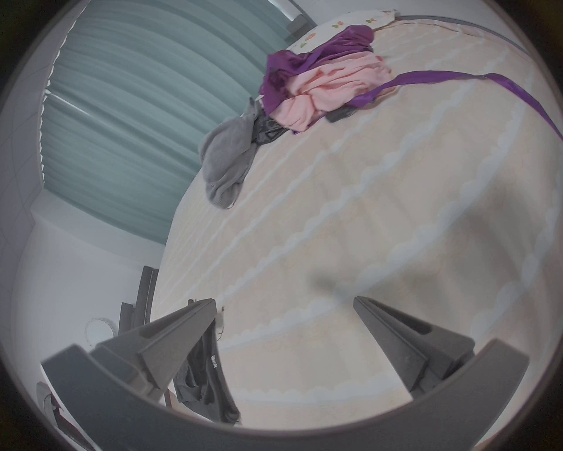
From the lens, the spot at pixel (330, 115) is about 19.9 cm away.
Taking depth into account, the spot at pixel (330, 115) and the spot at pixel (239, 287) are 29.5 cm apart.
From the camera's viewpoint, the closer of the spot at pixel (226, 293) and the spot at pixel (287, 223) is the spot at pixel (287, 223).
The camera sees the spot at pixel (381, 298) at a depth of 9.3 cm.
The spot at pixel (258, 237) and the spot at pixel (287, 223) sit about 5.6 cm from each other.
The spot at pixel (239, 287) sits 21.0 cm from the camera.
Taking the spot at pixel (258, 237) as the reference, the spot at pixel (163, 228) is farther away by 176.7 cm.
